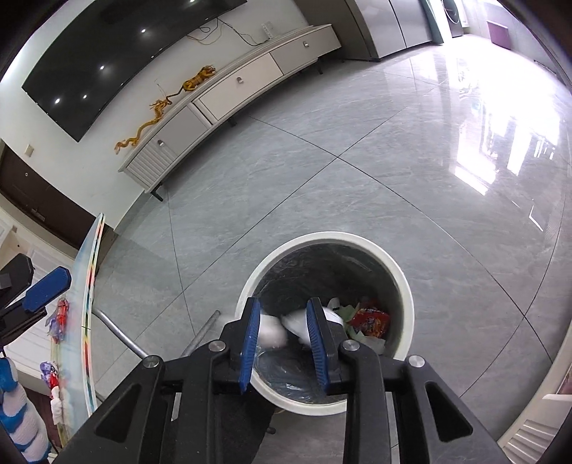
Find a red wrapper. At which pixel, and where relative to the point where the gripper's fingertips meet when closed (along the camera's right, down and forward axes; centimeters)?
[370,319], offset (15.3, 8.8, 22.1)

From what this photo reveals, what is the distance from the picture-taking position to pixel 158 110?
1080mm

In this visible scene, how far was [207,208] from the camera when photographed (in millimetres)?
996

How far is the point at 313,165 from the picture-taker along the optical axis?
79.0 centimetres

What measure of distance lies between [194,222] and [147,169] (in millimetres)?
617

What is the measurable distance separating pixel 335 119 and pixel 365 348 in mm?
1056

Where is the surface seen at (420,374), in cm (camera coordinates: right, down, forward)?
(5.1, 4.6, 5.9)

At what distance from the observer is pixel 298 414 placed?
42.5 cm

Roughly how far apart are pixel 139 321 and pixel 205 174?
89.4cm

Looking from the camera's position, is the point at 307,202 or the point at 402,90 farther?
the point at 402,90

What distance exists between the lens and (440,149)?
559 mm

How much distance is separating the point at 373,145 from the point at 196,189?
0.94 m

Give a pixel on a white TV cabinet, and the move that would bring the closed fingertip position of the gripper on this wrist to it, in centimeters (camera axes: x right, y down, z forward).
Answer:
(232, 89), offset (-31.4, -104.6, 97.3)

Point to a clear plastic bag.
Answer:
[297,323]

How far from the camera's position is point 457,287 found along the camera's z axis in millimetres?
390

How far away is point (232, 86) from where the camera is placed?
1084 millimetres

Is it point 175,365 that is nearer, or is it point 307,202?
point 175,365

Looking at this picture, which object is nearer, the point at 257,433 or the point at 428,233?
the point at 257,433

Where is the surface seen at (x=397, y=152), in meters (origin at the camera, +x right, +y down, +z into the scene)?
(0.402, -0.336, 0.638)

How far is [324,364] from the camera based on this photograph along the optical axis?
74 millimetres
